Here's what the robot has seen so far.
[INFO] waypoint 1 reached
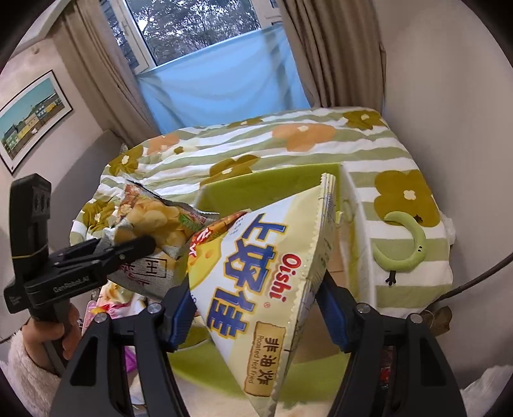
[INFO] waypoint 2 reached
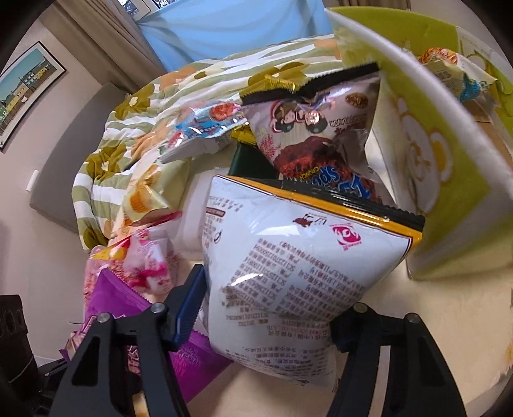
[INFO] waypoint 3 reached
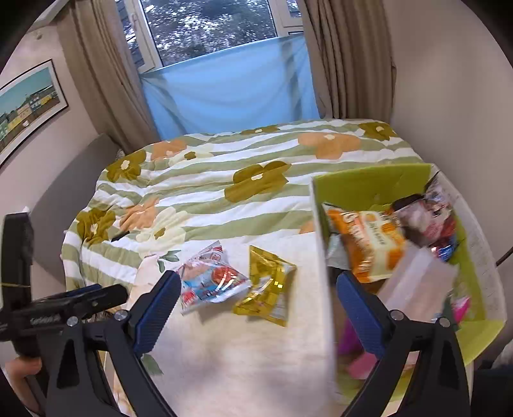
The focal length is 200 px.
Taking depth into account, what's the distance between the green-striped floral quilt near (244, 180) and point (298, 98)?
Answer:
roughly 36.3 in
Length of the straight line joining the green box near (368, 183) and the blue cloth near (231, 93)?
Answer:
roughly 52.3 in
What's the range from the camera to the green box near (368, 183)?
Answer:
roughly 11.7 in
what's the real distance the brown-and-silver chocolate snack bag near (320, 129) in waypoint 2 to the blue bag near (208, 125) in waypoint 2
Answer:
roughly 5.2 in
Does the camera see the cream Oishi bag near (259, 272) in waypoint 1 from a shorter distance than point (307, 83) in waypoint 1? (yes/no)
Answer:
yes
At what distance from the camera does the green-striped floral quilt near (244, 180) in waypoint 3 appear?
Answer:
roughly 32.7 in
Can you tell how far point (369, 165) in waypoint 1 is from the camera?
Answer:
roughly 26.2 in
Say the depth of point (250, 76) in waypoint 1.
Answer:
roughly 45.9 in
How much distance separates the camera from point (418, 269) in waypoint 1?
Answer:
roughly 15.5 in
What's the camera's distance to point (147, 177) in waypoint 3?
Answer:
roughly 40.9 in
